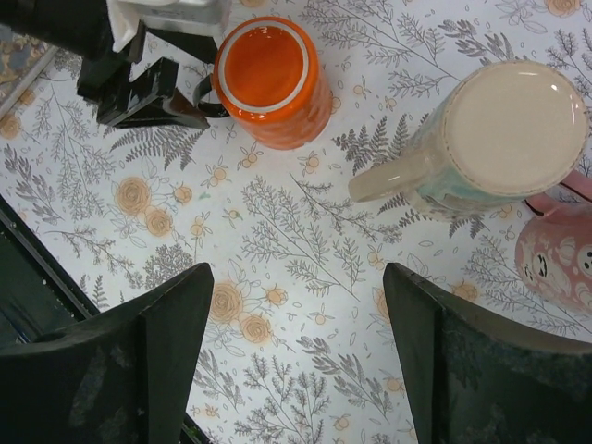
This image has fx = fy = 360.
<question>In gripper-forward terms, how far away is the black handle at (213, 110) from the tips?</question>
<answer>23.0cm.</answer>
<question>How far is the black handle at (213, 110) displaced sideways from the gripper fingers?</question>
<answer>8.1cm to the left.</answer>
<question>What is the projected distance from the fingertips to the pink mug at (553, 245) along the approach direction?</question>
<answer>7.2cm.</answer>
